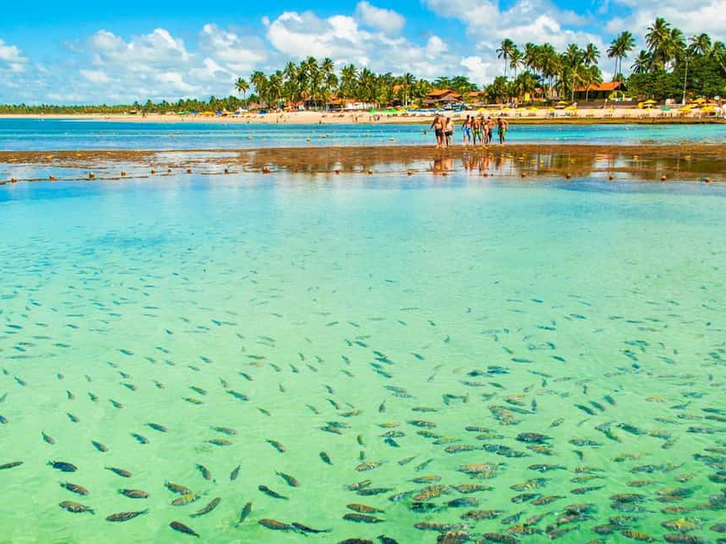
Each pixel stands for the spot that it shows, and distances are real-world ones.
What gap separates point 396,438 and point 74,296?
8453mm

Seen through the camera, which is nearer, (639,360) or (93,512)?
(93,512)

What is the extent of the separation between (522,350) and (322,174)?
27.6 meters

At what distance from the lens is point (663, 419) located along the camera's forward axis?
25.9 feet

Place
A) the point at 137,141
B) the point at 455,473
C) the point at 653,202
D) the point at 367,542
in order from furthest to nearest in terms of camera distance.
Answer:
the point at 137,141, the point at 653,202, the point at 455,473, the point at 367,542

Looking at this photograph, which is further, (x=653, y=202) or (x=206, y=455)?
(x=653, y=202)

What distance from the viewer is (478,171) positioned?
35889mm

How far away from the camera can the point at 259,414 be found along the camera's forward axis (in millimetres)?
8168

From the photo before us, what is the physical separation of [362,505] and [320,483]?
563 millimetres

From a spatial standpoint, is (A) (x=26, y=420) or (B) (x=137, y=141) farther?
(B) (x=137, y=141)

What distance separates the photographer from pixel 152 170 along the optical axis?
3806 centimetres

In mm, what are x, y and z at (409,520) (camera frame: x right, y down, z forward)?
(410, 2232, 6026)

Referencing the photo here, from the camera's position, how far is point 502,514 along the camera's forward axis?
245 inches

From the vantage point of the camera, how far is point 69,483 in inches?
263

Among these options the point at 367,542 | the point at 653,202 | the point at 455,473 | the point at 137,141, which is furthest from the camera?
the point at 137,141

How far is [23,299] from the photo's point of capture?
42.3ft

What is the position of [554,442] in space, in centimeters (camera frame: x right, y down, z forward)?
(210, 187, 745)

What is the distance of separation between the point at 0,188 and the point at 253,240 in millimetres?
19210

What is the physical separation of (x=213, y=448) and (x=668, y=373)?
6.07m

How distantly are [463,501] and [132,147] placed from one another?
6565 centimetres

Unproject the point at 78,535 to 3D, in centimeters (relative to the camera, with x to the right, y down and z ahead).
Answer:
(-256, 237, 590)

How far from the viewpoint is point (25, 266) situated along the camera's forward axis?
1577 centimetres

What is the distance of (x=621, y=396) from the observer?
857 cm
